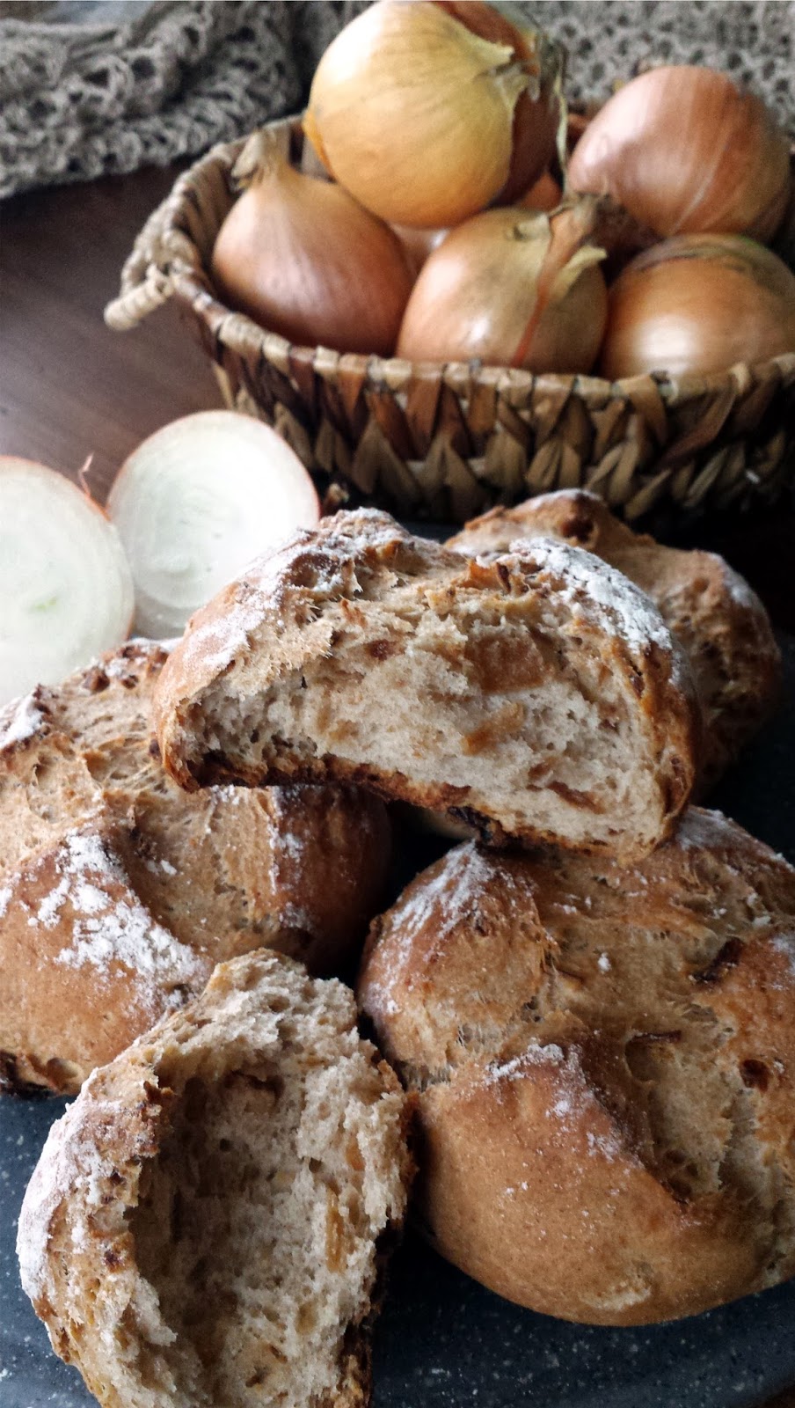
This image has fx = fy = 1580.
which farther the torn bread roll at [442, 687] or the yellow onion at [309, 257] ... the yellow onion
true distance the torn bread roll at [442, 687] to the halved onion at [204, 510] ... 15.5 centimeters
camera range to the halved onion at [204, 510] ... 46.0 centimeters
